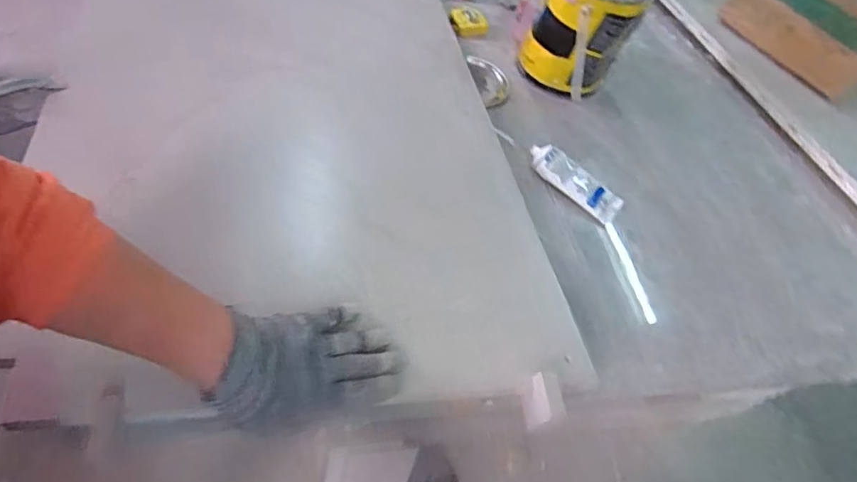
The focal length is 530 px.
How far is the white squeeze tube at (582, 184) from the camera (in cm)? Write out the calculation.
Opposite edges: (531, 148), (615, 217)
Real size ≈ 14.8 cm
Apparent size = sqrt((615 - 531)^2 + (217 - 148)^2) = 109 px
Depth = focal length * real size / apparent size = 530 * 14.8 / 109 = 72.0 cm
